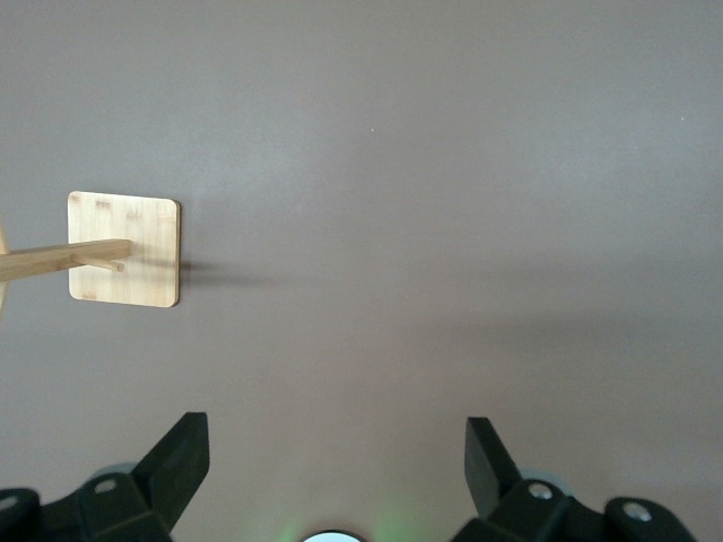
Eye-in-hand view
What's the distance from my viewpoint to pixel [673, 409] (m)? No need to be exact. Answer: about 0.66 m
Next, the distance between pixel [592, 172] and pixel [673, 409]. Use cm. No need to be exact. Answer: about 38 cm
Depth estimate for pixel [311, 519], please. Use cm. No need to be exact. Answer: about 70 cm
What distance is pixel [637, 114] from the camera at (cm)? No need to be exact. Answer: about 60 cm
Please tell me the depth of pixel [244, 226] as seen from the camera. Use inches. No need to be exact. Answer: about 25 in
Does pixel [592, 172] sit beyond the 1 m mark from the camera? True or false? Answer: false
